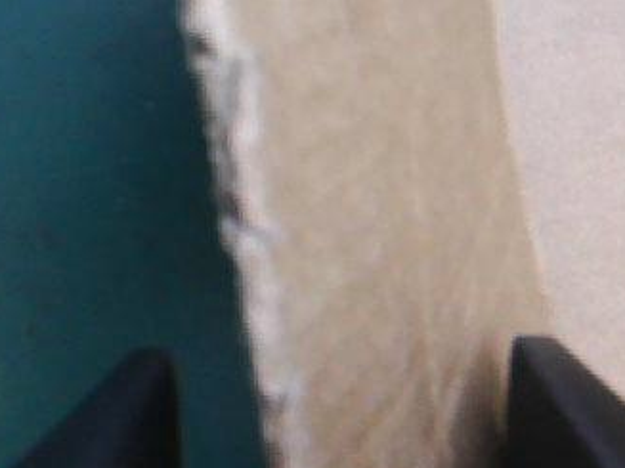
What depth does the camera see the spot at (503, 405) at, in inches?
approximately 5.6 inches

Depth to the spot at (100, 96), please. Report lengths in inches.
approximately 6.8 inches

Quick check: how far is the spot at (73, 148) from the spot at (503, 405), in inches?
approximately 3.5 inches

